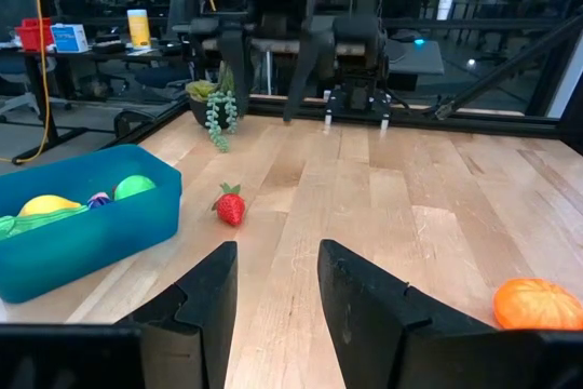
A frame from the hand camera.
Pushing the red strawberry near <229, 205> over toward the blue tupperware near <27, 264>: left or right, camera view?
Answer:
Left.
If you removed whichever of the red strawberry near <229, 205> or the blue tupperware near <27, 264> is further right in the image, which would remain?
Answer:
The blue tupperware.
